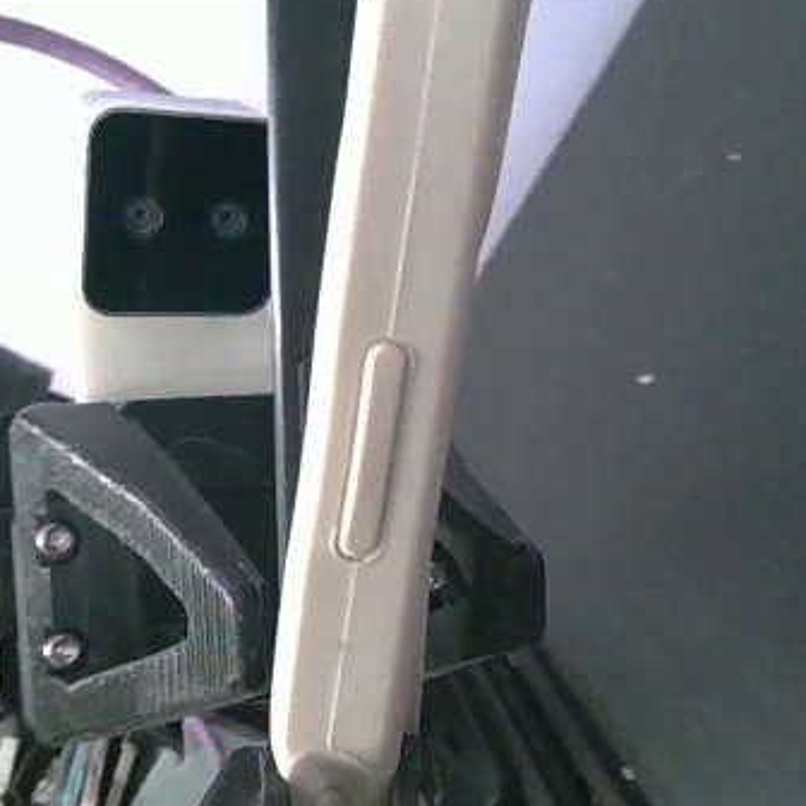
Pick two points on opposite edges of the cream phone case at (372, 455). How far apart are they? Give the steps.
Actual span ≈ 1.2 cm
Endpoints: (302, 446), (444, 466)
Span in the image = √((444 − 302)² + (466 − 446)²) = 143 px
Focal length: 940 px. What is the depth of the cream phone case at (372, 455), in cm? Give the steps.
Depth = focal length × actual span / span in the image = 940 × 1.2 / 143 = 7.9 cm
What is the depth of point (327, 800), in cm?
8.3
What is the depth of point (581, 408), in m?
0.457
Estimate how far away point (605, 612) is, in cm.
37.8
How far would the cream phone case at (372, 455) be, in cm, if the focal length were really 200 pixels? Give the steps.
Depth = focal length × actual span / span in the image = 200 × 1.2 / 143 = 1.7 cm
